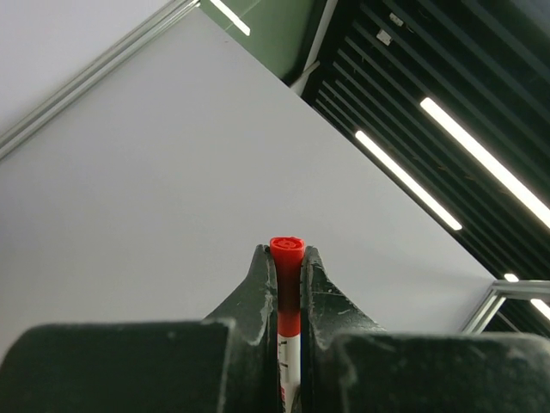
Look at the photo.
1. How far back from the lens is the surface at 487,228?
Around 2.81 m
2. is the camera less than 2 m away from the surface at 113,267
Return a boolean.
True
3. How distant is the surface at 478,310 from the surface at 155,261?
Around 0.74 m
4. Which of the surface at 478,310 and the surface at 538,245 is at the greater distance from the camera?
The surface at 538,245
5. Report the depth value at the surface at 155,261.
Around 0.81 m
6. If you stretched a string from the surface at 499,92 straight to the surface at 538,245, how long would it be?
Around 1.25 m
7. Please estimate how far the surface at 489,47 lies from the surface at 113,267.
Around 1.93 m
